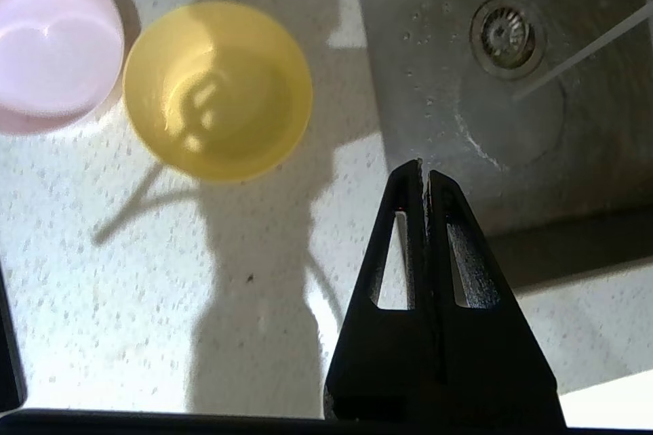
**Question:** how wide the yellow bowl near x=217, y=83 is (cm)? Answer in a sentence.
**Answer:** To grasp the yellow bowl near x=217, y=83, the gripper must open about 12.0 cm.

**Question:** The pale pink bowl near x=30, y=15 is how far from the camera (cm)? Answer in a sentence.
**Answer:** The z-distance from the camera to the pale pink bowl near x=30, y=15 is 30.3 cm.

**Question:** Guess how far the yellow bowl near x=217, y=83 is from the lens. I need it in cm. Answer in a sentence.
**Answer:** By my estimate, the yellow bowl near x=217, y=83 is 33.2 cm from the camera.

